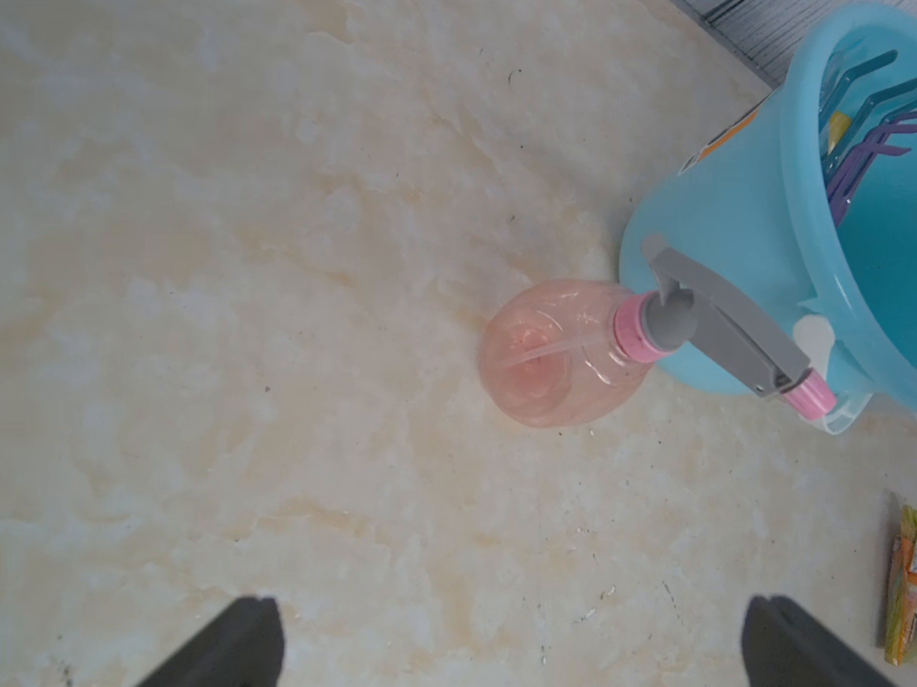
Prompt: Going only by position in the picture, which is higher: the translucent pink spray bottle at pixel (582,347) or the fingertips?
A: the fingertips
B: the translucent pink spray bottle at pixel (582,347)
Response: B

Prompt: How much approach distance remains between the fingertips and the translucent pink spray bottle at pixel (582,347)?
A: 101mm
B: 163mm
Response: B

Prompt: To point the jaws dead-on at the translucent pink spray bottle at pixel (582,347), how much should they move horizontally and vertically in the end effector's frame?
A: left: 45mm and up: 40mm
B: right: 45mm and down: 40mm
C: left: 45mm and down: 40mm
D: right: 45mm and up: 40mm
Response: B

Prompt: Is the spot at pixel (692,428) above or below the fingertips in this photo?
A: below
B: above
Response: B

